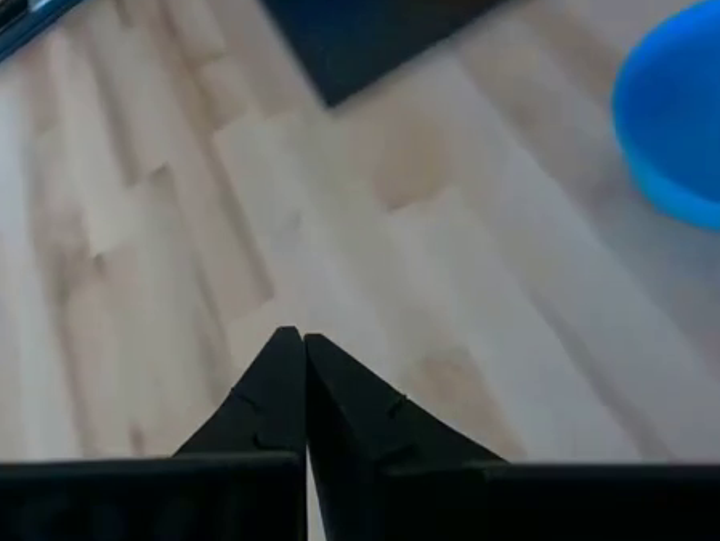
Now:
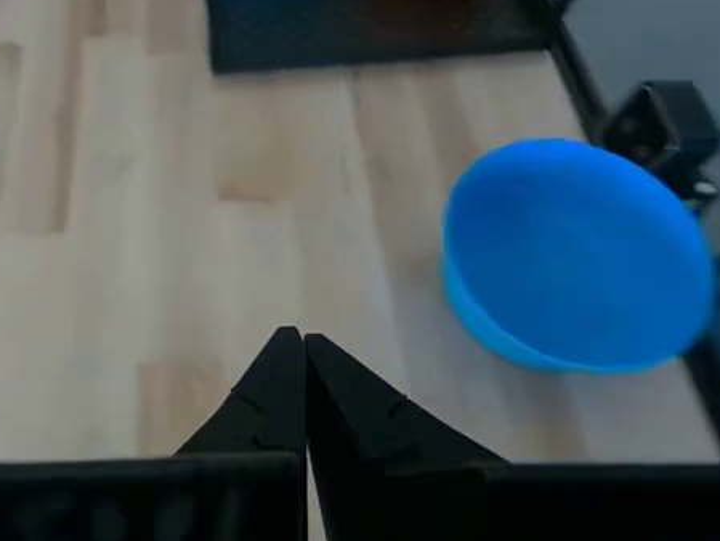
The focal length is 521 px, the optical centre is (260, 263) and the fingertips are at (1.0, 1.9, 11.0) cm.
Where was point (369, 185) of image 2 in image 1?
[517, 136]
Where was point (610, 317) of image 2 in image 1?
out of view
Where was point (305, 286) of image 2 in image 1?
[503, 253]
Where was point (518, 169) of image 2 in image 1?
[674, 50]
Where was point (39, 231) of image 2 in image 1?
[254, 306]
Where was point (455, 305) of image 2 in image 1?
[666, 205]
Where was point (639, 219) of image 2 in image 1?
out of view
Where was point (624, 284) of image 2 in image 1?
out of view
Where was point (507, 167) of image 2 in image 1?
[659, 52]
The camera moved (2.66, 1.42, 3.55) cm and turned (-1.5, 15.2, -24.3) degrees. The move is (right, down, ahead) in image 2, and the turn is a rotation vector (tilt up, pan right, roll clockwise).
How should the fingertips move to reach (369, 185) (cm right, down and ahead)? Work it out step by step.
Same point in image 1: (517, 136)
Lens distortion: small
Corrected for the turn = (517, 136) rotated by (1.5, -15.2, 24.3) degrees = (394, 214)
Parallax in y = 214 - 185 = 29 px
Pixels from centre = 214 - 263 = -49 px
Depth = (focal length · move down - pixels from centre · move ahead) / parallax = (521 · 1.42 - (-49) · 3.55) / 29 = (739.82 - (-173.95)) / 29 = 913.77 / 29 = 31.5 cm
Right of the camera = (x - centre x) · depth / focal length = (369 - 260) · 31.5 / 521 = 6.6 cm
Down from the camera = (y - centre y) · depth / focal length = (185 - 263) · 31.5 / 521 = -4.7 cm
Offset = (right, down, depth) - fingertips = (6.6, -4.7, 31.5) - (1.0, 1.9, 11.0) = (5.6, -6.6, 20.5) cm
Between the fingers? no
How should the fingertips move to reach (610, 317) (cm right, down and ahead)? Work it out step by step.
Same point in image 1: out of view, so can't triangulate
Depth by eye ≈ 26.7 cm
Right of the camera ≈ 18.1 cm
Down from the camera ≈ 2.8 cm
Offset = (right, down, depth) - fingertips = (18.1, 2.8, 26.7) - (1.0, 1.9, 11.0) = (17.1, 0.9, 15.7) cm
Between the fingers? no
